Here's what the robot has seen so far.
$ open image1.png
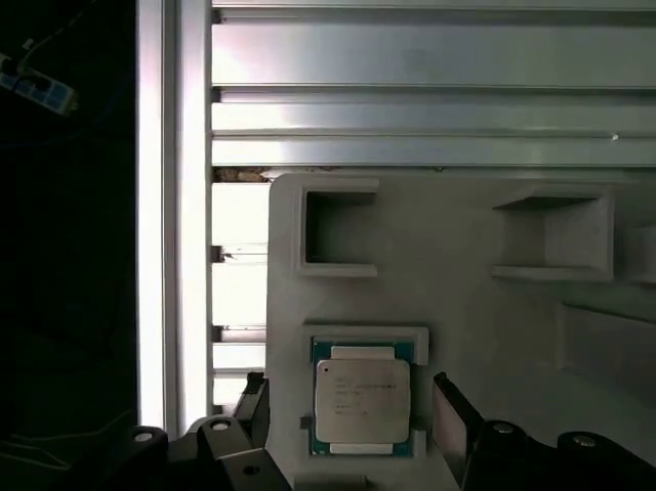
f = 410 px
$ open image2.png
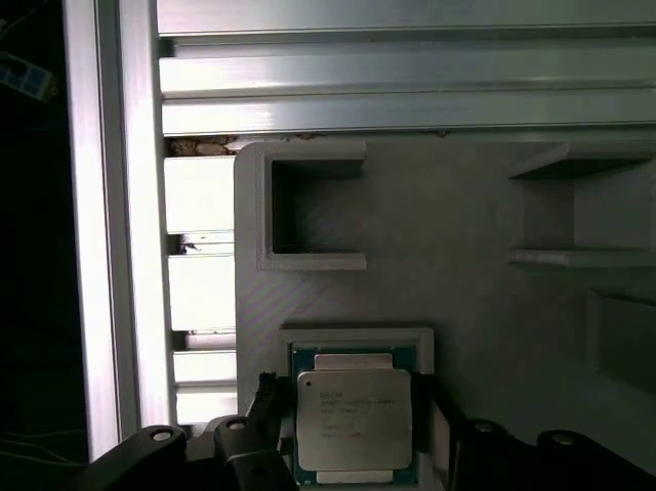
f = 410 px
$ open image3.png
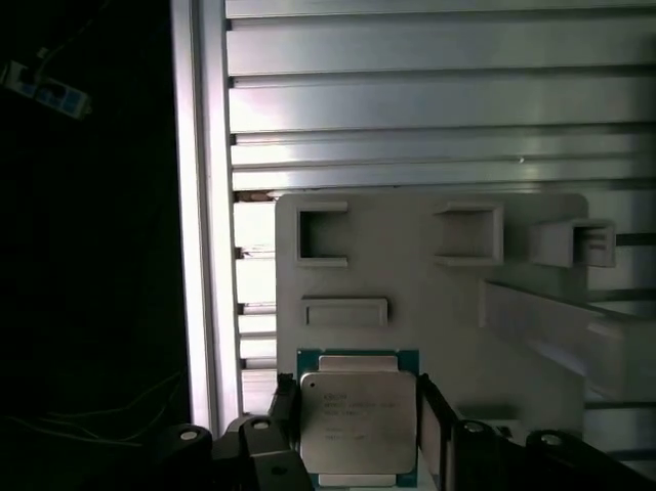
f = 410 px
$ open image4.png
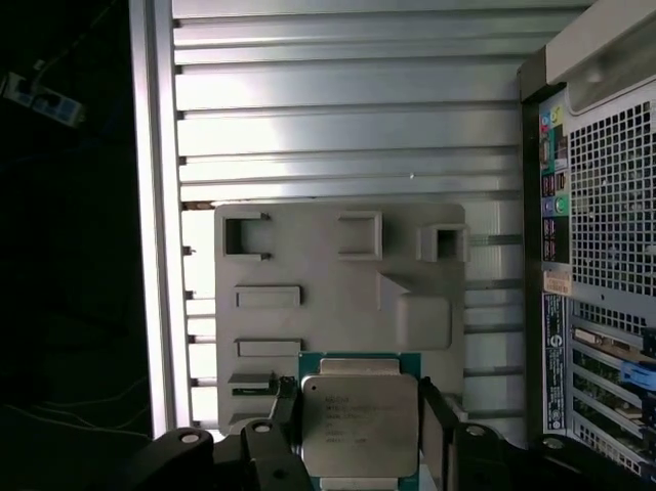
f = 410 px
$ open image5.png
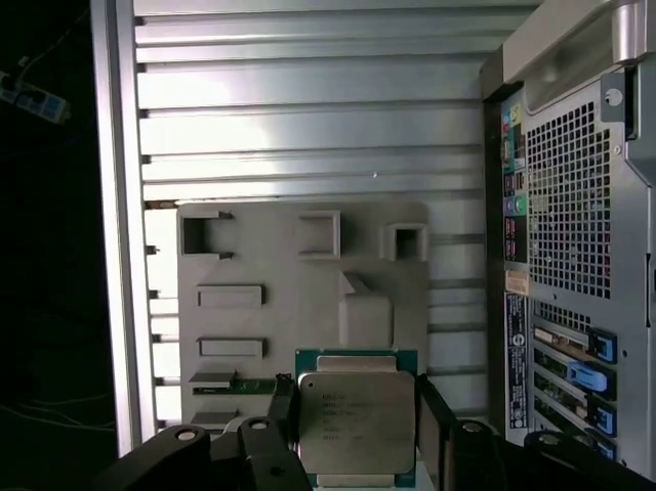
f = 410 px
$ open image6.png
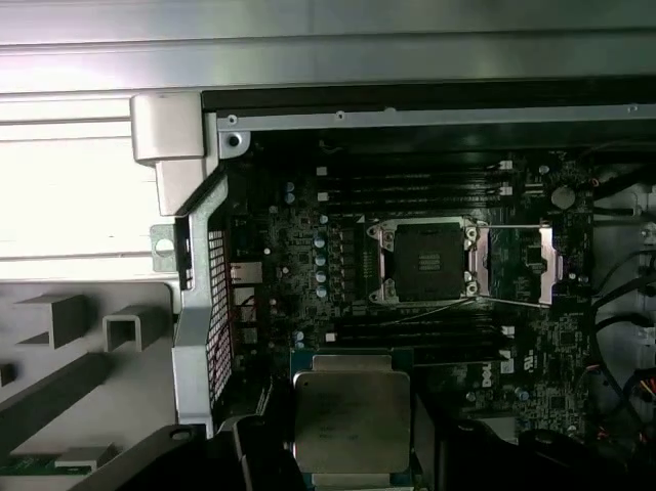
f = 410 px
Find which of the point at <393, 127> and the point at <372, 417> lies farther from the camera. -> the point at <393, 127>
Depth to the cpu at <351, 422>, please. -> about 14.3 cm
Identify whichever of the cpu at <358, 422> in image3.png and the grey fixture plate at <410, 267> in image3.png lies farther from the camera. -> the grey fixture plate
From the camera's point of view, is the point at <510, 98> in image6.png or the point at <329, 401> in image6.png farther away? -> the point at <510, 98> in image6.png
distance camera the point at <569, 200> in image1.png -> about 16.5 cm
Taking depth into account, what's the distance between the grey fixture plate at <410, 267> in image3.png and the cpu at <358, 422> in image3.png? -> about 14.9 cm
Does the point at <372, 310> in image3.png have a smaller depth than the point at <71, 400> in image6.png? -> yep
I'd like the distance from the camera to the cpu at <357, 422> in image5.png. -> about 14.8 cm
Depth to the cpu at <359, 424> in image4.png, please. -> about 14.8 cm
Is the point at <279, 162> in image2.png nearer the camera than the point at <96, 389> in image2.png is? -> yep
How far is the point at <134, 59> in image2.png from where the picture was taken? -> about 16.3 cm
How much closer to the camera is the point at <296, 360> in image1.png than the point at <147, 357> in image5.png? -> 16.7 cm
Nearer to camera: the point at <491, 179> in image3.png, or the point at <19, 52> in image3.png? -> the point at <491, 179> in image3.png
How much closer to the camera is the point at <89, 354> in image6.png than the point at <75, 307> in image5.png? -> 82.7 cm
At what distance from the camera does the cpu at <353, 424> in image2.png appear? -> about 14.8 cm
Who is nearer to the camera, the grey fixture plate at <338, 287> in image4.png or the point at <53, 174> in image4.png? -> the grey fixture plate at <338, 287> in image4.png
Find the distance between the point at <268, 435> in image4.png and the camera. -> about 10.9 cm
